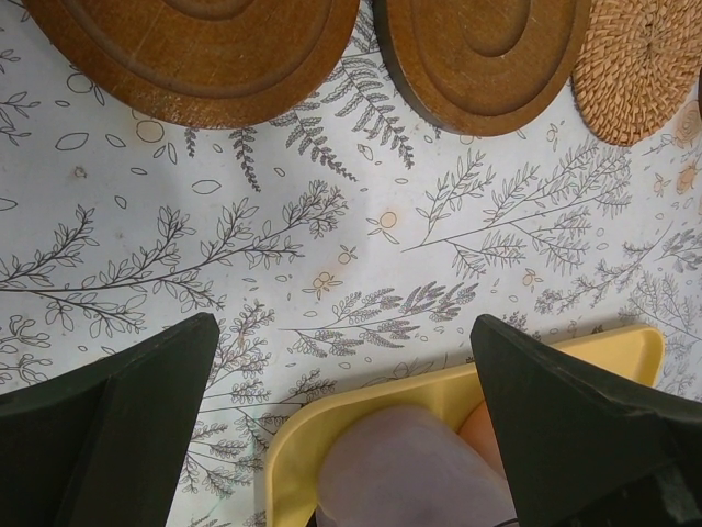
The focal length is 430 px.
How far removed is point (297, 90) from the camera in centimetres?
15.5

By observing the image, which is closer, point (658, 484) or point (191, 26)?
point (658, 484)

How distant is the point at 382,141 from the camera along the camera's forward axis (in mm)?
188

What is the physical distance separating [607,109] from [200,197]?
0.709ft

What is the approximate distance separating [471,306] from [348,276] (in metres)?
0.082

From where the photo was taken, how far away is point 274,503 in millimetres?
216

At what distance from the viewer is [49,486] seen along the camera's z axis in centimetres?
6.9

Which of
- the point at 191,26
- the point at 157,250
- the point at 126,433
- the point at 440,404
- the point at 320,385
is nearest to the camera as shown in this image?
the point at 126,433

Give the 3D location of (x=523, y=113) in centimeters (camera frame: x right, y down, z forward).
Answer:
(8.1, -7.4, 20.1)

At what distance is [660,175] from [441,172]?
0.176 meters

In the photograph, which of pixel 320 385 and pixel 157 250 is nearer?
pixel 157 250

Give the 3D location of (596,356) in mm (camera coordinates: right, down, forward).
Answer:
(175, 62, 305)

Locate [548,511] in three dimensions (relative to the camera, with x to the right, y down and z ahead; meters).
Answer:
(0.044, 0.054, 0.094)

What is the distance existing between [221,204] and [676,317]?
0.367m

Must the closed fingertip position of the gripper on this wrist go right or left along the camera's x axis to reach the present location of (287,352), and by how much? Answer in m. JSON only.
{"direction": "left", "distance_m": 0.027}

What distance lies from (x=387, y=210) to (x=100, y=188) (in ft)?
0.384

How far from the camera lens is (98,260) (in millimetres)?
156

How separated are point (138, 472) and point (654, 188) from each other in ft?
1.060

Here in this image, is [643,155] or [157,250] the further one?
[643,155]

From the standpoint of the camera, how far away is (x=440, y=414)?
10.13 inches

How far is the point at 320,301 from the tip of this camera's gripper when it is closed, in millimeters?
53

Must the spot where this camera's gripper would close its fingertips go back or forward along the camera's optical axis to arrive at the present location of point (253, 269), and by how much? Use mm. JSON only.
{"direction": "forward", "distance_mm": 33}

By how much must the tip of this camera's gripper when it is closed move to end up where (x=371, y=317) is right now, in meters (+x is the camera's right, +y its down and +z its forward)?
(0.013, 0.006, 0.067)

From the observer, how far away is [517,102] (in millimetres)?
200

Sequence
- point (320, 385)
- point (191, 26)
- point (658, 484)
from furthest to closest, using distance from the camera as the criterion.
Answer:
point (320, 385), point (191, 26), point (658, 484)

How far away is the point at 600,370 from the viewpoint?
9.5 centimetres

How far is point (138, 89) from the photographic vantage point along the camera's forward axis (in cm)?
13.5
